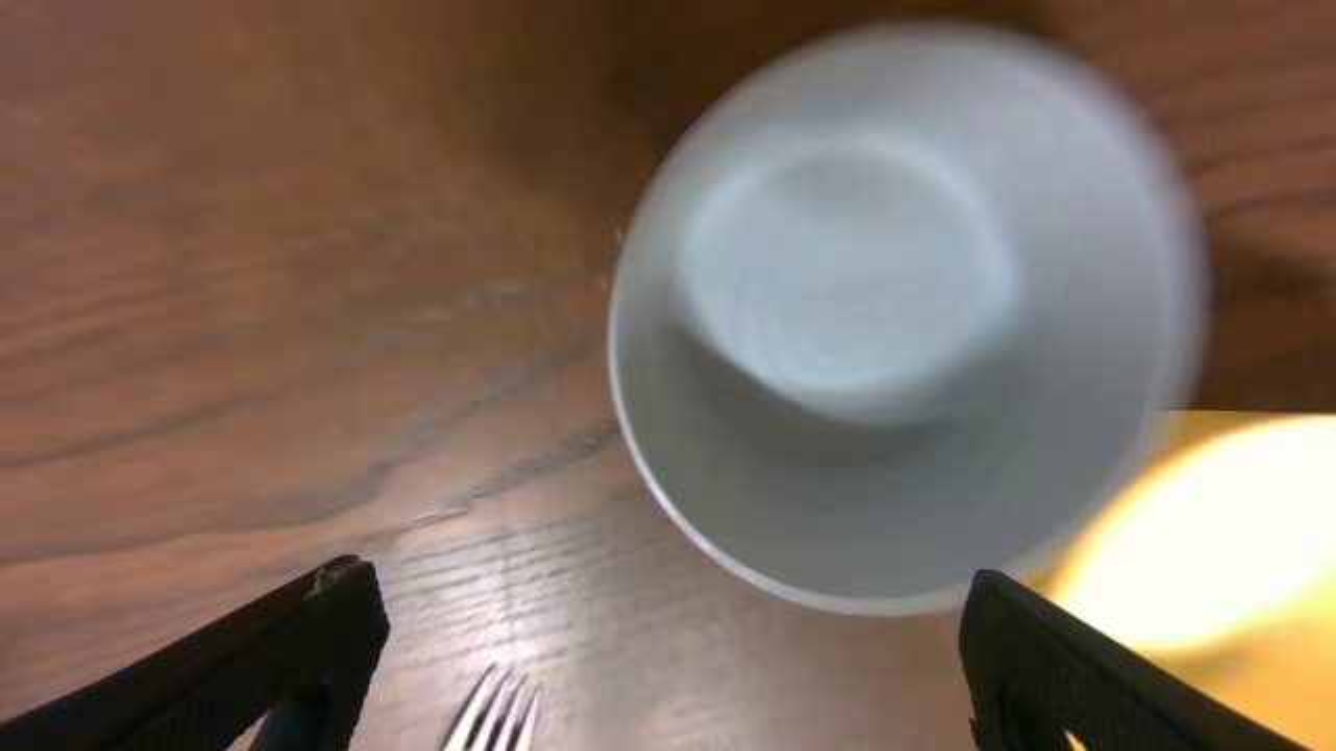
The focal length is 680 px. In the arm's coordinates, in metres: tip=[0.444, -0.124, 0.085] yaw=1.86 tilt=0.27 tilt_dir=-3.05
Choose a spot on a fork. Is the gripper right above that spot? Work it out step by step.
Fork: pixel (493, 701)
Going straight down, the gripper lands at: (650, 503)
Gap right in the image ~ -0.044 m
Gap up in the image ~ -0.079 m
Image right, in the arm's axes = (cos(yaw), sin(yaw)) = (cos(1.86), sin(1.86)) = (-0.285, 0.958)
Image up, in the arm's axes = (-sin(yaw), cos(yaw)) = (-0.958, -0.285)
Move = gap right * image right + gap up * image up = -0.044 * (-0.285, 0.958) + (-0.079) * (-0.958, -0.285) = (0.088, -0.020) m
New position = tip + move = (0.444, -0.124) + (0.088, -0.020) = (0.532, -0.144) m
Length of the move = sqrt(0.088**2 + (-0.020)**2) = 0.090 m
Lined up (within 0.02 m)? 0.090 >= 0.02, so no
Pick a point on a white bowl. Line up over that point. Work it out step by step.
White bowl: pixel (911, 291)
Going straight down, the gripper lands at: (650, 503)
Gap right in the image ~ 0.070 m
Gap up in the image ~ 0.043 m
Image right, in the arm's axes = (cos(yaw), sin(yaw)) = (cos(1.86), sin(1.86)) = (-0.285, 0.958)
Image up, in the arm's axes = (-sin(yaw), cos(yaw)) = (-0.958, -0.285)
Move = gap right * image right + gap up * image up = 0.070 * (-0.285, 0.958) + 0.043 * (-0.958, -0.285) = (-0.061, 0.055) m
New position = tip + move = (0.444, -0.124) + (-0.061, 0.055) = (0.383, -0.069) m
Length of the move = sqrt((-0.061)**2 + 0.055**2) = 0.082 m
Lined up already (within 0.02 m)? 0.082 >= 0.02, so no
